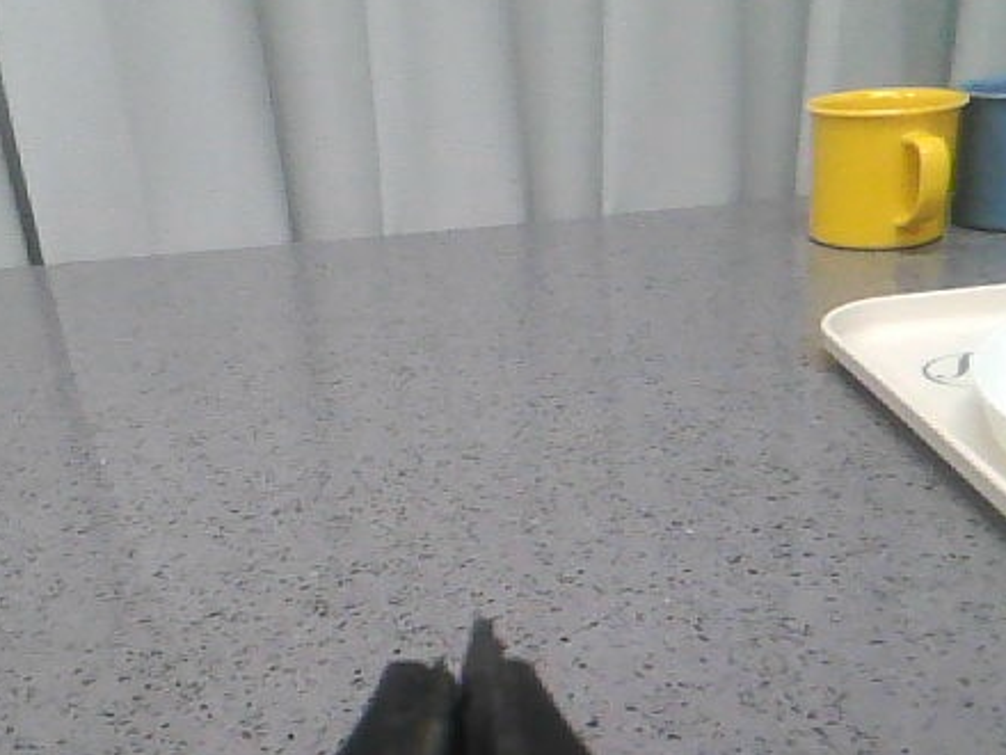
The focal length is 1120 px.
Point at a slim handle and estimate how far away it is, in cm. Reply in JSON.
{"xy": [931, 154], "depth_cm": 53.5}
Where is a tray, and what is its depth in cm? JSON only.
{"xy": [906, 344], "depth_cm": 44.3}
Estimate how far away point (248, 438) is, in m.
0.414
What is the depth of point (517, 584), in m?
0.302
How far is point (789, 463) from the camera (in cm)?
35.8
